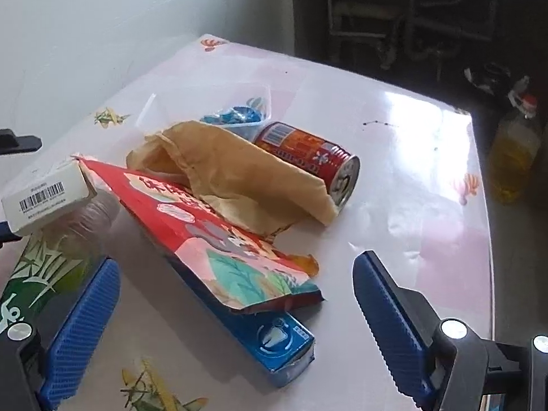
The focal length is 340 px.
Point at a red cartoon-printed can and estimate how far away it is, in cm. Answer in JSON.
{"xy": [319, 157], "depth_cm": 29.7}
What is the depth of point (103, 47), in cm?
57.7
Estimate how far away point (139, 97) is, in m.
0.565
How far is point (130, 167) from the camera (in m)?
0.355
